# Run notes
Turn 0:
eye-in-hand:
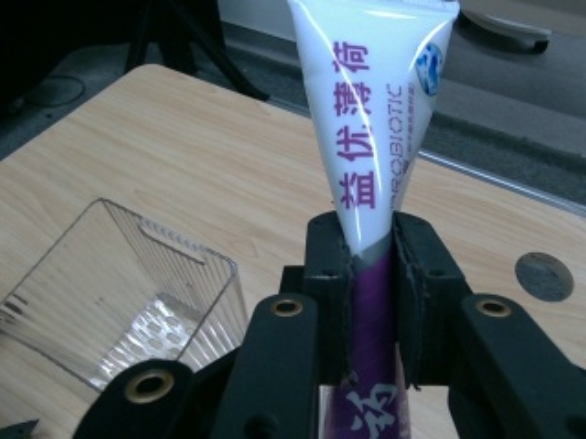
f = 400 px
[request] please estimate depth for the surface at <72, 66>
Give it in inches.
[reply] 65.8
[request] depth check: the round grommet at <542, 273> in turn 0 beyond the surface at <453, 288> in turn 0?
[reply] yes
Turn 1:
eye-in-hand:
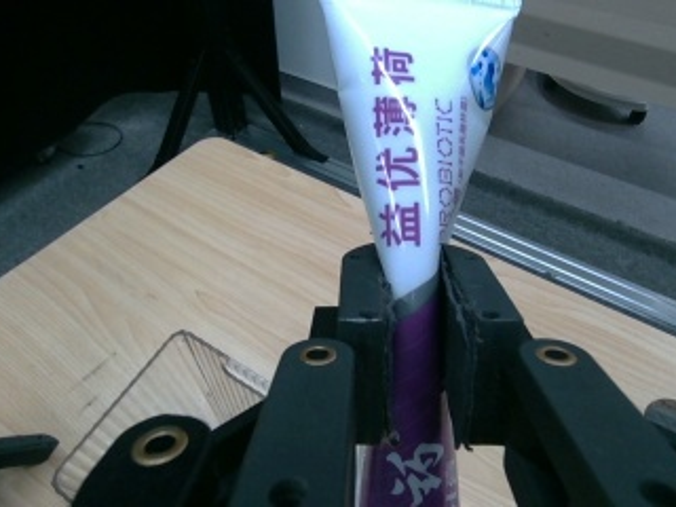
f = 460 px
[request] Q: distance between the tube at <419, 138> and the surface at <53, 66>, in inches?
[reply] 63.8
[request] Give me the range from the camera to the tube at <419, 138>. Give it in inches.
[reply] 3.4
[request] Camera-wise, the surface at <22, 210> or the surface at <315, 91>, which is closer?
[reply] surface at <22, 210>
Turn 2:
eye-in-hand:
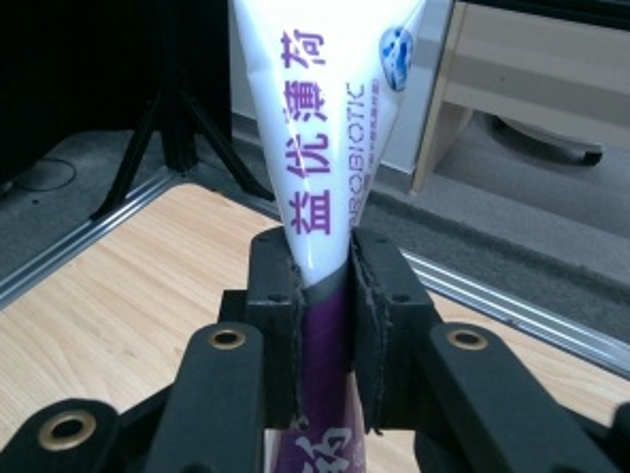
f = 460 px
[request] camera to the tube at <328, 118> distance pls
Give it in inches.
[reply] 3.4
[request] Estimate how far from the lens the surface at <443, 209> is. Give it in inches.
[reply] 58.4
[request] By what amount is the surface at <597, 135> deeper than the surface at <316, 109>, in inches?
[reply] 43.5
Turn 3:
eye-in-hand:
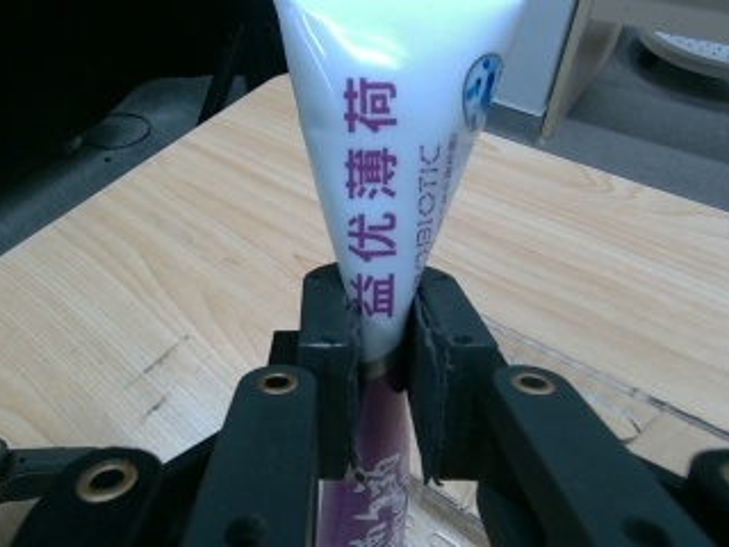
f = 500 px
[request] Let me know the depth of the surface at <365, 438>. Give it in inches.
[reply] 3.7
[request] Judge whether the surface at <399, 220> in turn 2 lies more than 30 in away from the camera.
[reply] yes
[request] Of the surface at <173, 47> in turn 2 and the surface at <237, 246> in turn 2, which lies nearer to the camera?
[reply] surface at <237, 246> in turn 2
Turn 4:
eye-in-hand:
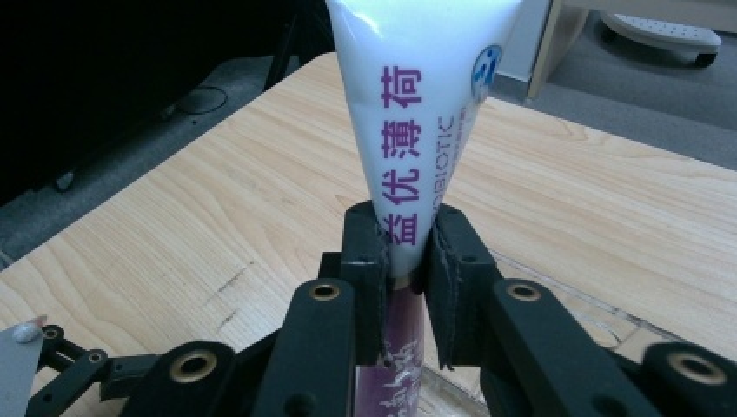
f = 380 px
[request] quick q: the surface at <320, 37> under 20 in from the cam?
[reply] no
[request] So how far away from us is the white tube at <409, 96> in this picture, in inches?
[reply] 2.8
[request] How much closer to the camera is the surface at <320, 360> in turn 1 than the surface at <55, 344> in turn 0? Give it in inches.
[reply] 7.9
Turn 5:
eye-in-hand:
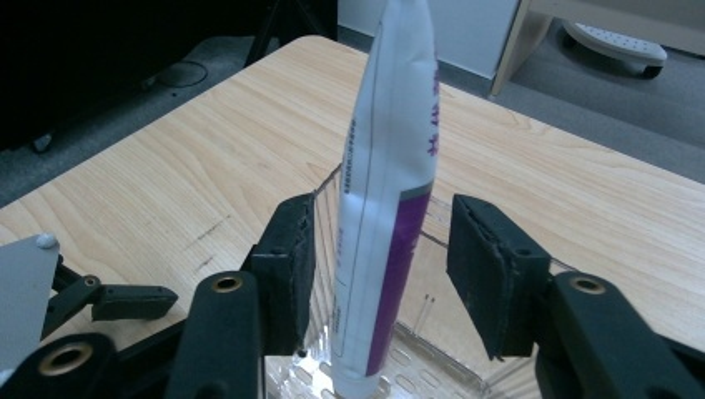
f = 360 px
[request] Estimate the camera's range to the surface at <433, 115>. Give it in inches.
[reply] 4.5
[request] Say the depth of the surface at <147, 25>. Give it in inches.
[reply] 49.7
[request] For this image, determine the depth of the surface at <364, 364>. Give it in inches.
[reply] 6.9
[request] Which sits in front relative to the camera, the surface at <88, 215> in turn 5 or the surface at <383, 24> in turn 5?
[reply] surface at <383, 24> in turn 5
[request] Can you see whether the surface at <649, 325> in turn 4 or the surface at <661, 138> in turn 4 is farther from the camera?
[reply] surface at <661, 138> in turn 4
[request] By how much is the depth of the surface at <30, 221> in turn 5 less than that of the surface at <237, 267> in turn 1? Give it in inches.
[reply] 6.2
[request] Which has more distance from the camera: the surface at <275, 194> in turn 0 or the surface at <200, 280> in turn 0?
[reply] surface at <275, 194> in turn 0
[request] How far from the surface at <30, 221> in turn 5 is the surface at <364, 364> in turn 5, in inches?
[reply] 11.0
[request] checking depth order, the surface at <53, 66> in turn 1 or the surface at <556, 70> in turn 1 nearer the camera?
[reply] surface at <556, 70> in turn 1
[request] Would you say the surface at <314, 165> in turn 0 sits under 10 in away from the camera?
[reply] no
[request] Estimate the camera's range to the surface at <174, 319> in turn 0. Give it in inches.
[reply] 13.1
